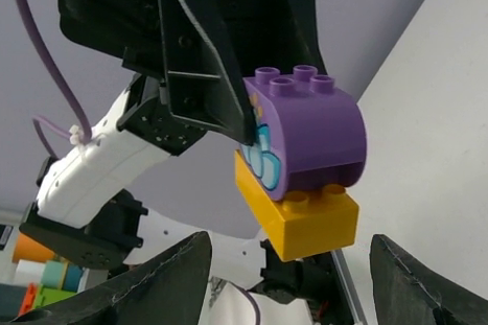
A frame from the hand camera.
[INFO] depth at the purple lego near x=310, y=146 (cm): 13.6
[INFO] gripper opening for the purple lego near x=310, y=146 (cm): 3.9
